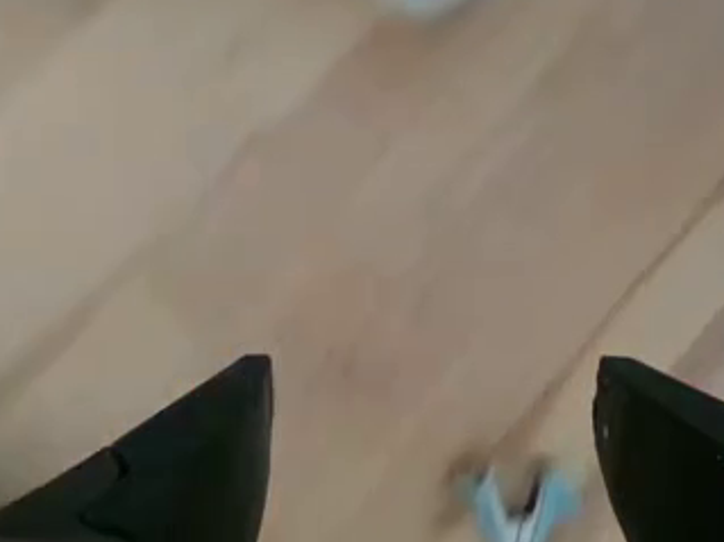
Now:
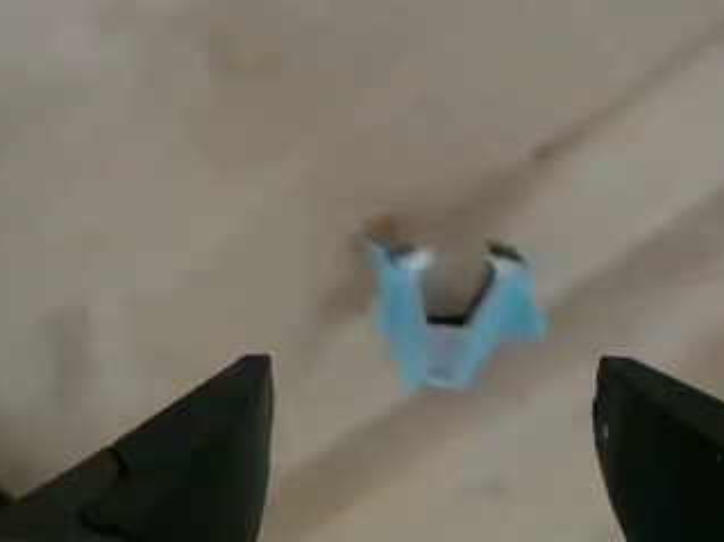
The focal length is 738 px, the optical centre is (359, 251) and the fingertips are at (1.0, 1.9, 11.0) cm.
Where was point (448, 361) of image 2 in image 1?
out of view
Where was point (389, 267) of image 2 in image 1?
[475, 486]
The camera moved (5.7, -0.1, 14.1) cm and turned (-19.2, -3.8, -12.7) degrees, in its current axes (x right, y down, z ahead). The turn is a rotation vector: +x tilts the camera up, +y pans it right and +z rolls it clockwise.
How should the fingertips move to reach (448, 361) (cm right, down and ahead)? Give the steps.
Match in image 1: out of view, so can't triangulate
Estimated depth ≈ 24.0 cm
Right of the camera = (x - centre x) · depth / focal length = (448 - 359) · 24.0 / 738 = 2.9 cm
Down from the camera = (y - centre y) · depth / focal length = (361 - 251) · 24.0 / 738 = 3.6 cm
From the fingertips = (right, down, depth) - fingertips = (2.9, 3.6, 24.0) - (1.0, 1.9, 11.0) = (1.9, 1.7, 13.0) cm
Between the fingers? no
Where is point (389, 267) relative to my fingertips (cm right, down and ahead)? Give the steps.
Match in image 1: (475, 486)
Lens distortion: small
Without the rotation = (475, 486) rotated by (19.2, 3.8, 12.7) degrees = (493, 258)
Shift in x = 493 - 389 = 104 px
Pixels from centre = 493 - 359 = 134 px
Depth = (focal length · move right - pixels from centre · move ahead) / shift = (738 · 5.7 - 134 · 14.1) / 104 = (4206.6 - 1889.4) / 104 = 2317.2 / 104 = 22.3 cm
Right of the camera = (x - centre x) · depth / focal length = (389 - 359) · 22.3 / 738 = 0.9 cm
Down from the camera = (y - centre y) · depth / focal length = (267 - 251) · 22.3 / 738 = 0.5 cm
From the fingertips = (right, down, depth) - fingertips = (0.9, 0.5, 22.3) - (1.0, 1.9, 11.0) = (-0.1, -1.4, 11.3) cm
Between the fingers? no
